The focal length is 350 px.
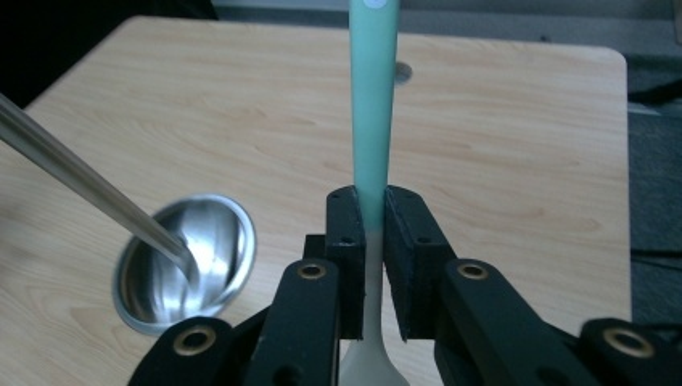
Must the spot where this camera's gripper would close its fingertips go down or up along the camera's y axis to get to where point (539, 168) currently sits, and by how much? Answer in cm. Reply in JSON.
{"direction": "up", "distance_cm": 3.0}

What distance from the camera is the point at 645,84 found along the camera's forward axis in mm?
1153

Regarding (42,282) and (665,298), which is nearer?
(42,282)

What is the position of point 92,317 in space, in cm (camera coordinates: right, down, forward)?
(-23.2, 11.7, 32.4)

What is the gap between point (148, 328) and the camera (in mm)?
303

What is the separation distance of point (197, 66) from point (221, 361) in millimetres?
568

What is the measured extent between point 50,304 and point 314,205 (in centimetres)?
27.7

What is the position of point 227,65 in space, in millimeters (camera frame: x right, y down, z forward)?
(-169, -191, 523)

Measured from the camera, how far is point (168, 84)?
0.522m

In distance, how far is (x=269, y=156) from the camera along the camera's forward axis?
40.2 cm

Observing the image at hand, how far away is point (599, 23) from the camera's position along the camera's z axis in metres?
1.342

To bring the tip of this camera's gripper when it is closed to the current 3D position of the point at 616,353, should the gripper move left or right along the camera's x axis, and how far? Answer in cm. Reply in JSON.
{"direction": "right", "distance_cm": 3.2}

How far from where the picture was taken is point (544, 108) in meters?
0.370

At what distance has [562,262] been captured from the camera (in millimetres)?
279

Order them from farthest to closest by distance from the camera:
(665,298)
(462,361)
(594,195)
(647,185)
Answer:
(647,185)
(665,298)
(594,195)
(462,361)

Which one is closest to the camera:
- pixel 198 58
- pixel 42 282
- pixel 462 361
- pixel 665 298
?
pixel 462 361

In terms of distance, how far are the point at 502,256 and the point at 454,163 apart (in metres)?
0.105

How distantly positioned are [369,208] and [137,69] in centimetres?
60.6

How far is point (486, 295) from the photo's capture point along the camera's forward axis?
62 mm

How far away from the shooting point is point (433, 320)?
0.079m

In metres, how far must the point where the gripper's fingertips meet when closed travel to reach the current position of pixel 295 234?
0.234

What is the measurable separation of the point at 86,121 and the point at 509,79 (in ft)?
1.893

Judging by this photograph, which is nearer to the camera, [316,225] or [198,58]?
[316,225]

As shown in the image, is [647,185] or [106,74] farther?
[647,185]

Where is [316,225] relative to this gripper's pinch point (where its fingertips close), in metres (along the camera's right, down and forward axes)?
(-0.032, 0.026, 0.226)

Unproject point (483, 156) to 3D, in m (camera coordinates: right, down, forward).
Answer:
(0.143, -0.036, 0.350)

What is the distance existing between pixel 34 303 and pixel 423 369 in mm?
376
